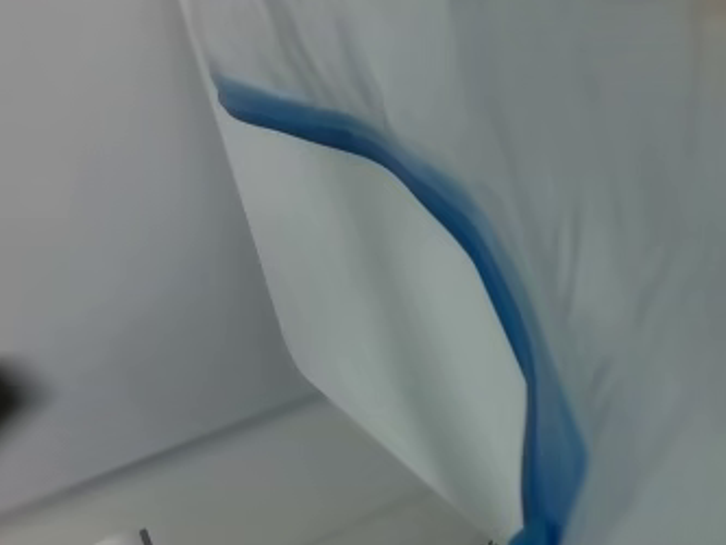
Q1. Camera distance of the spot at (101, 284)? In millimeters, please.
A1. 814 mm

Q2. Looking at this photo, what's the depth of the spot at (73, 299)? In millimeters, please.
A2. 813 mm

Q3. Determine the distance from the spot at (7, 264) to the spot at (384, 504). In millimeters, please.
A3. 638 mm

